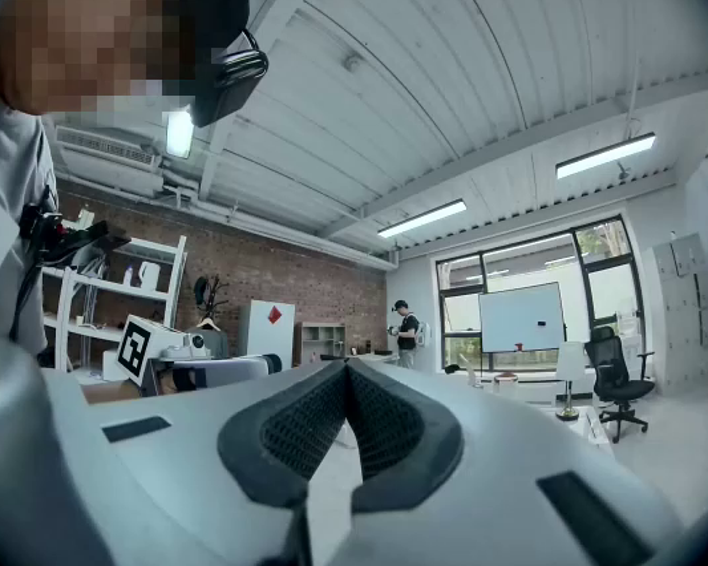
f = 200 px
* **point-to-point distance the brick wall near x=270, y=281–the spot at x=415, y=94 (cm):** 279
